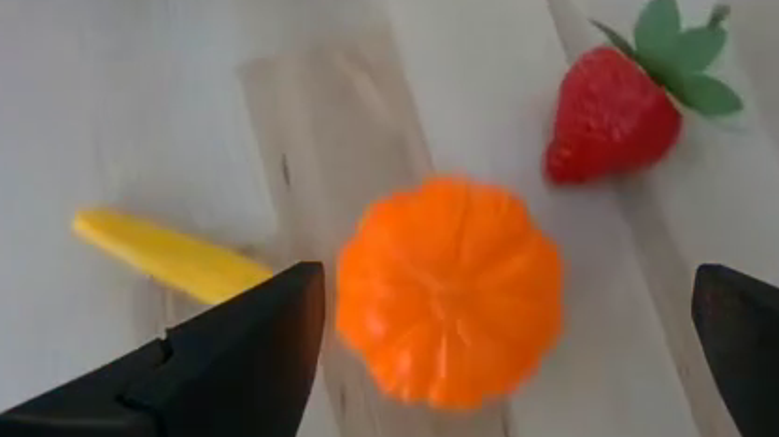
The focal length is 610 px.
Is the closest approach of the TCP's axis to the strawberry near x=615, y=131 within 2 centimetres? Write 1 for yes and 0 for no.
0
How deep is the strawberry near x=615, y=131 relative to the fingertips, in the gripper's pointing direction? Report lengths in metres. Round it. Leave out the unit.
0.04
